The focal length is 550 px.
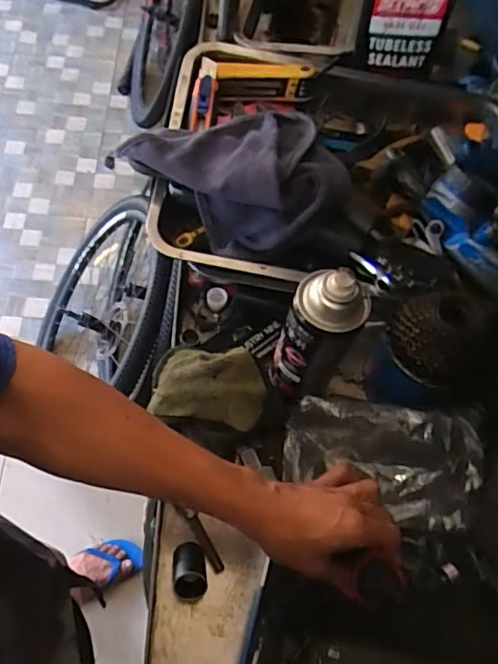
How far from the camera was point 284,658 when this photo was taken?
460 mm

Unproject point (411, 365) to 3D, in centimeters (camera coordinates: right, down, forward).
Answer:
(15.0, 3.5, 53.2)

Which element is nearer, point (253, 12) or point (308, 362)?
point (308, 362)

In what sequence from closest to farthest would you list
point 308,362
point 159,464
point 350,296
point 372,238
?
1. point 159,464
2. point 350,296
3. point 308,362
4. point 372,238

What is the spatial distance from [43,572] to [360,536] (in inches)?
10.69

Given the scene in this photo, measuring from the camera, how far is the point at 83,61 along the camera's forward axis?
7.542ft

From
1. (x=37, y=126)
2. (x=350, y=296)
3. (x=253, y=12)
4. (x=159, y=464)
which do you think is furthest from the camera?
(x=37, y=126)

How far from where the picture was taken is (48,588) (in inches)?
16.80

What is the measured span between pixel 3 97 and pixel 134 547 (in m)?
1.78

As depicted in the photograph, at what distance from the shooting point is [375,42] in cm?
78.3

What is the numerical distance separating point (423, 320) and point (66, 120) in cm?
192.4

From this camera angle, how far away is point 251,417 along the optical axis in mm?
542

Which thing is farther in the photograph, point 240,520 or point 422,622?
point 422,622

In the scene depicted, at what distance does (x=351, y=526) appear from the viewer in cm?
44.9

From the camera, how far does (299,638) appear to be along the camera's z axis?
470mm

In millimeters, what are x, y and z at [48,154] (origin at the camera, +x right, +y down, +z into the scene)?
(-728, -627, 2011)

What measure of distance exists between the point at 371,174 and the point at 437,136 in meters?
0.10

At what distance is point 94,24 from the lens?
7.848ft

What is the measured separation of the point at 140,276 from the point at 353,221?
2.814 feet

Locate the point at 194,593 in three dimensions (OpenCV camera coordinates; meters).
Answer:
(-0.050, 0.244, 0.478)

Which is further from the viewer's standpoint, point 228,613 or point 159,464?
point 228,613

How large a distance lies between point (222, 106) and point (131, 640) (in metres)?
1.11

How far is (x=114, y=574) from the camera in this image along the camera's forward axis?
4.047 ft
